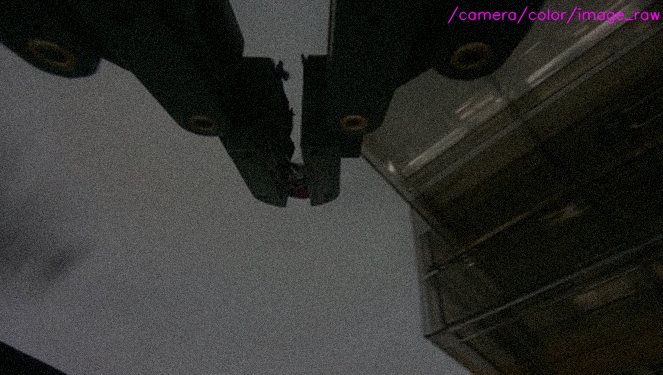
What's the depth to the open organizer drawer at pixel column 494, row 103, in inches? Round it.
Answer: 7 inches
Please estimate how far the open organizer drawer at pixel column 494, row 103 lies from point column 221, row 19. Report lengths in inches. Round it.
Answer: 7 inches
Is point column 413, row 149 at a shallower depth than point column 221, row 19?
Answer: no
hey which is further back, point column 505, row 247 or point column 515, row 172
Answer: point column 515, row 172
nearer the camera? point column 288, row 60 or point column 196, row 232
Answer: point column 288, row 60
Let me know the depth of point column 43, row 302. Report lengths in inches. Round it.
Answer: 14 inches
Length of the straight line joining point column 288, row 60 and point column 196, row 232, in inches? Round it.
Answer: 6 inches
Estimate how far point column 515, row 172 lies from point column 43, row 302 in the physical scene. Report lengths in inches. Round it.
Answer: 18 inches
